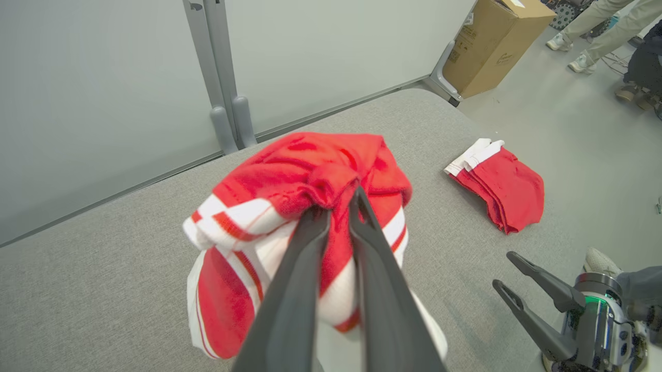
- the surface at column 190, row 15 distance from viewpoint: 0.427 m.
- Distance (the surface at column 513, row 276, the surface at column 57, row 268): 0.594 m.
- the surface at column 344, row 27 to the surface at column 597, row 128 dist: 1.589 m.
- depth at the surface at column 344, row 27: 0.650 m.
